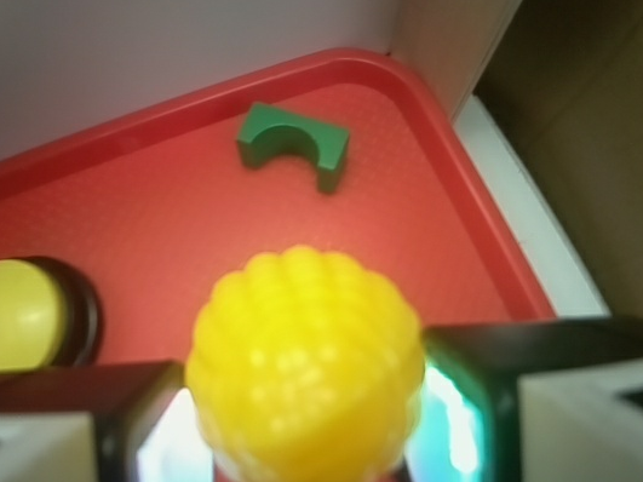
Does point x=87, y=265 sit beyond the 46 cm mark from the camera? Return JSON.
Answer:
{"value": false}
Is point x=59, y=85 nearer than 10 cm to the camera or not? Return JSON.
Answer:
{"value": false}
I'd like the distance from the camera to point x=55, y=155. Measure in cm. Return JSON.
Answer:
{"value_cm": 23.7}
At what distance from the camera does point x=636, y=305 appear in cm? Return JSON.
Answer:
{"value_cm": 23.0}
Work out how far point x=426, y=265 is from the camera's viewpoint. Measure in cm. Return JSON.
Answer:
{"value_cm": 23.4}
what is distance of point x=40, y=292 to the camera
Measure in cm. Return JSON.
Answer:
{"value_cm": 19.1}
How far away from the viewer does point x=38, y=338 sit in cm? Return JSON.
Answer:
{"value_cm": 18.3}
